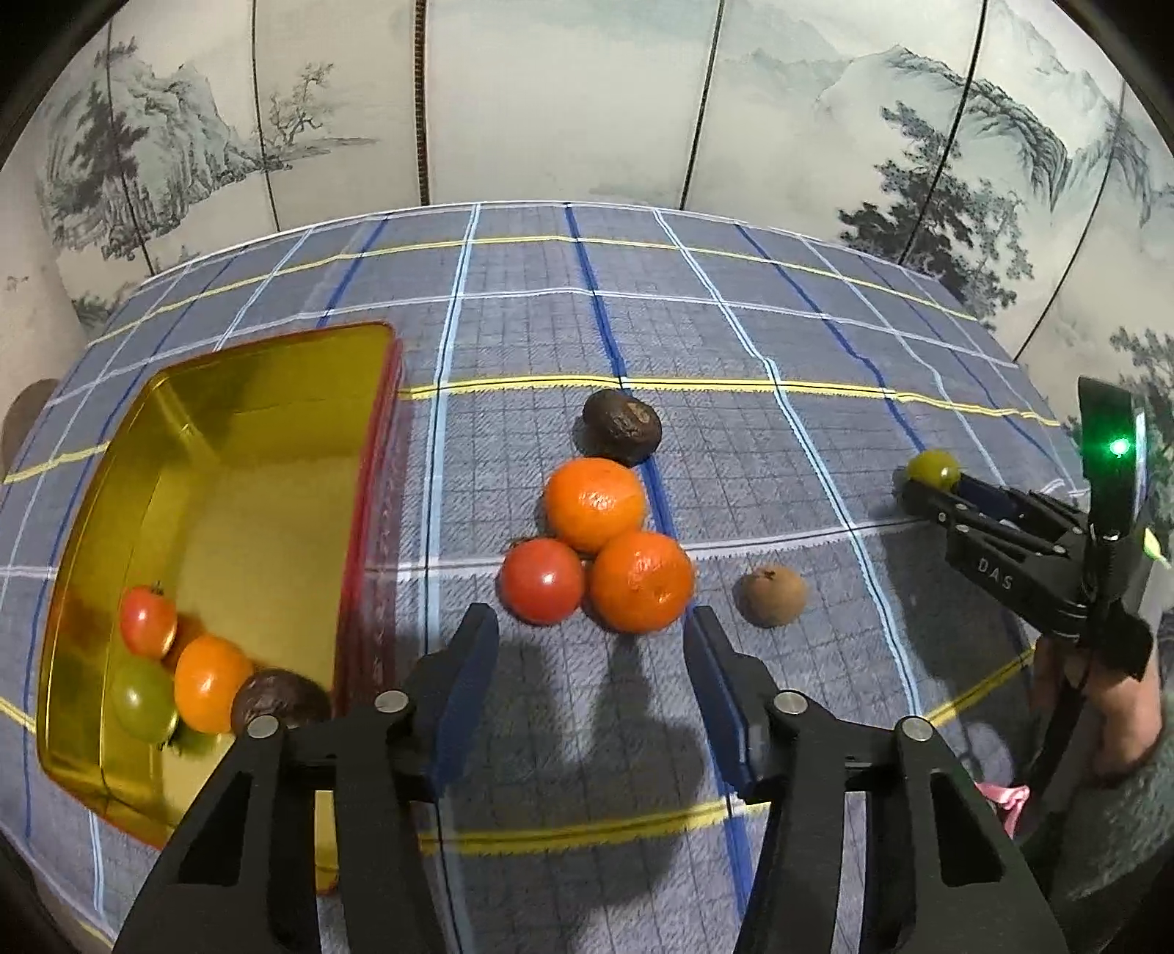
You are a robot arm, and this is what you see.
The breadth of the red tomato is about 3.1cm.
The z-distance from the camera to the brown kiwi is 16.0cm.
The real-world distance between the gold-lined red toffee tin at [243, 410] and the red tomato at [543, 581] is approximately 22.2cm.
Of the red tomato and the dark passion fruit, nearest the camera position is the red tomato.
